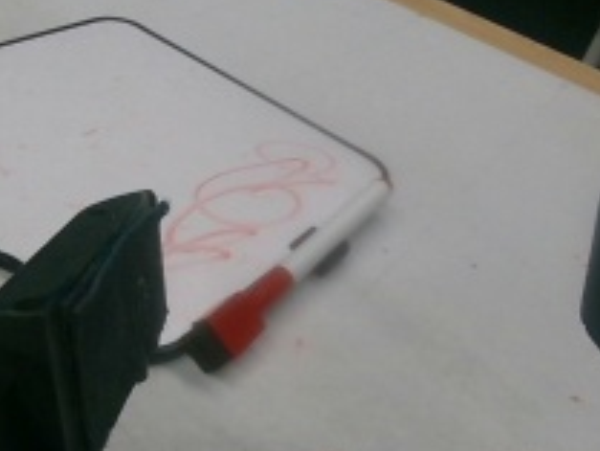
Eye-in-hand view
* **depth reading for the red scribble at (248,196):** 0.269 m.
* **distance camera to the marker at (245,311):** 0.214 m.
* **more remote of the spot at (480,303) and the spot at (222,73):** The spot at (222,73).
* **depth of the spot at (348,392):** 0.209 m.
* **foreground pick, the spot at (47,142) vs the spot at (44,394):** The spot at (44,394).
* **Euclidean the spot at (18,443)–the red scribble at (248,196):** 0.204 m.
